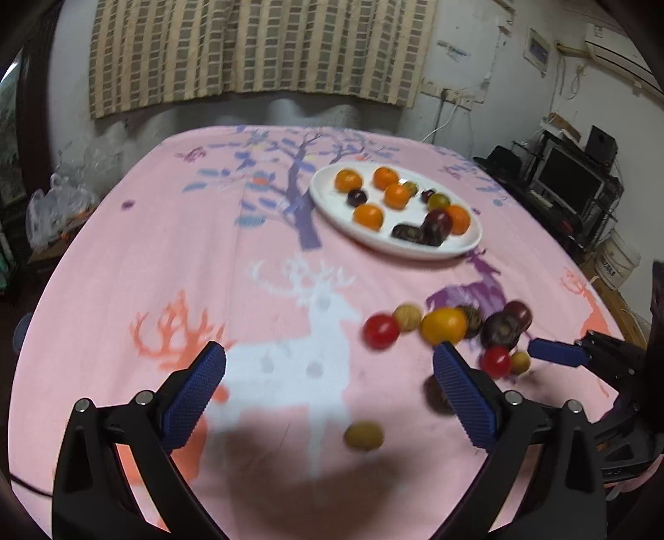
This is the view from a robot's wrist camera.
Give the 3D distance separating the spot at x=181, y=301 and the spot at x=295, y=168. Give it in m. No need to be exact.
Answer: 0.32
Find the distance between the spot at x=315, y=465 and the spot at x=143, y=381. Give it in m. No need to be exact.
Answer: 0.14
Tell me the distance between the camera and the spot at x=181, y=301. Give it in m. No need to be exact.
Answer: 0.20
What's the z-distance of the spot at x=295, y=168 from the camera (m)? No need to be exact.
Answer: 0.43
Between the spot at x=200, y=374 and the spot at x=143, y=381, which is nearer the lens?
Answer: spot at x=200, y=374
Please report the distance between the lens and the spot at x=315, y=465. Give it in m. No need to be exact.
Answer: 0.13
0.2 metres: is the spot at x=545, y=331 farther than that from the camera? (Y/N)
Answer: Y
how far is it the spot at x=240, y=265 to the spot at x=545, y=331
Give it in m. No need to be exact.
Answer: 0.38
